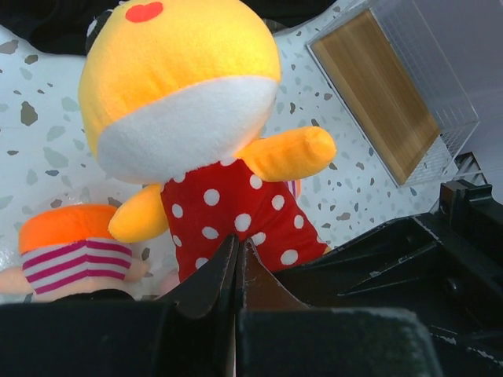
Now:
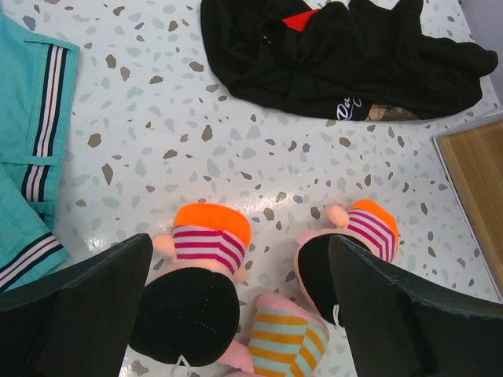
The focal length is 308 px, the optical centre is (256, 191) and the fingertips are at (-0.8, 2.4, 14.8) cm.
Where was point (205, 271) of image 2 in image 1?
[79, 296]
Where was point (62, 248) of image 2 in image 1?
out of view
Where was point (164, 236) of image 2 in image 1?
[10, 272]
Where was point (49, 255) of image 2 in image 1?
out of view
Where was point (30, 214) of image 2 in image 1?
out of view
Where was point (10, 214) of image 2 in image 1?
out of view
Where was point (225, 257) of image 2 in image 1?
[101, 267]
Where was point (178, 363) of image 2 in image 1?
out of view
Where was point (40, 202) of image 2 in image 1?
out of view
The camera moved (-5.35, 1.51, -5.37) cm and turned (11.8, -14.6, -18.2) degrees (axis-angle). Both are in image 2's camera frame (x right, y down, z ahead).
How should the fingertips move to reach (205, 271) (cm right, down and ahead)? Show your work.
Same point in image 1: (79, 296)
Lens distortion: small
Corrected for the turn = (79, 296) rotated by (-11.8, 14.6, 18.2) degrees = (131, 306)
Disparity in x = 131 - 205 = -74 px
Pixels from centre = 131 - 256 = -125 px
Depth = (focal length · move right - pixels from centre · move ahead) / disparity = (308 · (-5.35) - (-125) · (-5.37)) / (-74) = (-1647.8 - 671.25) / (-74) = -2319.05 / (-74) = 31.3 cm
Right of the camera = (x - centre x) · depth / focal length = (205 - 256) · 31.3 / 308 = -5.2 cm
Down from the camera = (y - centre y) · depth / focal length = (271 - 191) · 31.3 / 308 = 8.1 cm
Offset = (right, down, depth) - fingertips = (-5.2, 8.1, 31.3) - (-0.8, 2.4, 14.8) = (-4.4, 5.7, 16.5) cm
Between the fingers? no
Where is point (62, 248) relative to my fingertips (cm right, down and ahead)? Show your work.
Same point in image 1: out of view, so can't triangulate
Depth by eye ≈ 27.6 cm
Right of the camera ≈ -17.7 cm
Down from the camera ≈ 5.2 cm
Offset = (right, down, depth) - fingertips = (-17.7, 5.2, 27.6) - (-0.8, 2.4, 14.8) = (-16.9, 2.8, 12.8) cm
Between the fingers? no
